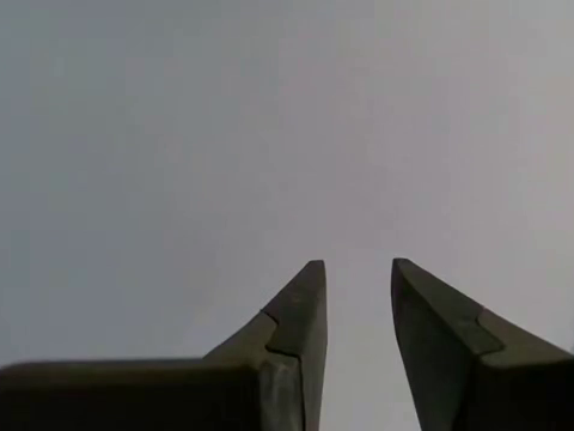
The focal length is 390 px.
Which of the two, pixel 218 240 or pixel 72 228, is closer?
pixel 72 228

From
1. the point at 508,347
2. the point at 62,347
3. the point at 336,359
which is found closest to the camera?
the point at 508,347

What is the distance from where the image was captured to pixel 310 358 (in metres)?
0.068

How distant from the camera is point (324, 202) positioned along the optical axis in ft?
0.639

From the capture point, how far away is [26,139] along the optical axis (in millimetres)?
141

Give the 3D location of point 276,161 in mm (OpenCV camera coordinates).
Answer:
(-4, -25, 183)

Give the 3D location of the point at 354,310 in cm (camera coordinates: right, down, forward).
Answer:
(3.6, 5.0, 20.4)

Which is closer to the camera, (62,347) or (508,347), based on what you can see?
(508,347)

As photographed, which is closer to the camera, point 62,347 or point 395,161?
point 62,347

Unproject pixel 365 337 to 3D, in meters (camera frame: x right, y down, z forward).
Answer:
(0.042, 0.065, 0.207)

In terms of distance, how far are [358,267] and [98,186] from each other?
12.7 centimetres

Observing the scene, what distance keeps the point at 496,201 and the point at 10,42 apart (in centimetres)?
26.8

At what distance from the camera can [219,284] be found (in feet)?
0.561

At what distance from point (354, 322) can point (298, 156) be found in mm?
91

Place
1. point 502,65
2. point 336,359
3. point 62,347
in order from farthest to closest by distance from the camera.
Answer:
point 502,65, point 336,359, point 62,347

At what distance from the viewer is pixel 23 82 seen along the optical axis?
0.140m

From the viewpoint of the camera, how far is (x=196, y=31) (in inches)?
6.53

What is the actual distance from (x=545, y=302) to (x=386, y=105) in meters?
0.202

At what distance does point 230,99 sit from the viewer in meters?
0.173

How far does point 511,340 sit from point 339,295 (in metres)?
0.141

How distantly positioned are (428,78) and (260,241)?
0.141 metres

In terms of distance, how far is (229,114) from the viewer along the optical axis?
17.2cm

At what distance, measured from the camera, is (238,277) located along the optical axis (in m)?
0.175
